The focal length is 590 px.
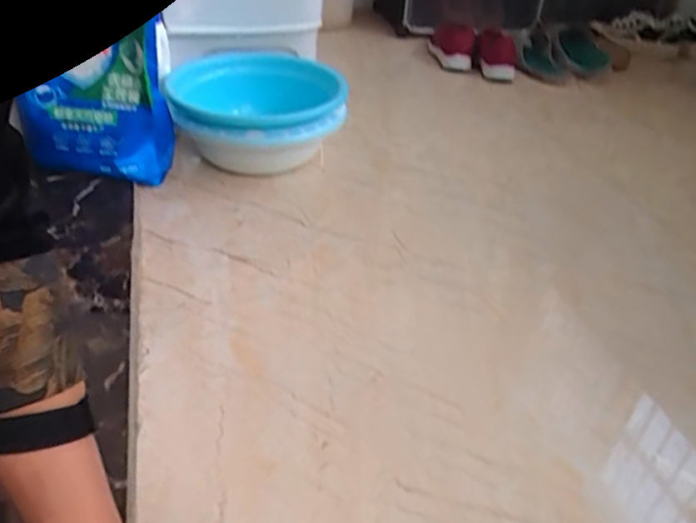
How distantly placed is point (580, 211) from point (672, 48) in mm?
717

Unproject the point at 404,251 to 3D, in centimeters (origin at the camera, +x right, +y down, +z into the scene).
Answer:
(7.9, -1.5, 83.0)

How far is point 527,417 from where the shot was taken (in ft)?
2.023

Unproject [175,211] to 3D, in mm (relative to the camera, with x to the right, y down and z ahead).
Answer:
(-256, -75, 873)

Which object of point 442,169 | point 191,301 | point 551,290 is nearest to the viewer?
point 191,301

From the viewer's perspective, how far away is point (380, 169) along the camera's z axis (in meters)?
1.016

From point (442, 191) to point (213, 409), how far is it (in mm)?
539

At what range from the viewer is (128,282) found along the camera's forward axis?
716 millimetres

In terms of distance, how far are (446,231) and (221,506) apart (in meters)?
0.517

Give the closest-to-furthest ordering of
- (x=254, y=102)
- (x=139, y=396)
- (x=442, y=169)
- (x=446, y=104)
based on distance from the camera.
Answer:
1. (x=139, y=396)
2. (x=254, y=102)
3. (x=442, y=169)
4. (x=446, y=104)

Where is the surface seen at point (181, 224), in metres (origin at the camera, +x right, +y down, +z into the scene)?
(-0.238, -0.053, 0.843)

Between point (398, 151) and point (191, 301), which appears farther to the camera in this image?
point (398, 151)

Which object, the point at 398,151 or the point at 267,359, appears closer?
the point at 267,359

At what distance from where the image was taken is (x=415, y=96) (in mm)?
1262

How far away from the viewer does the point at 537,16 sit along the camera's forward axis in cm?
140.1

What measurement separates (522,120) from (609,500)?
0.808 meters

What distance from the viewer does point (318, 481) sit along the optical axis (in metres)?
0.532

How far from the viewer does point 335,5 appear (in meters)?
1.506

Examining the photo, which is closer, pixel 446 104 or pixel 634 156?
pixel 634 156

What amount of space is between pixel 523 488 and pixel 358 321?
0.263 m

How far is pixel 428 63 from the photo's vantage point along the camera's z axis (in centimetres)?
137.8

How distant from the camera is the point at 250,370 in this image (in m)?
0.638

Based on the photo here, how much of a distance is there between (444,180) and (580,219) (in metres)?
0.227
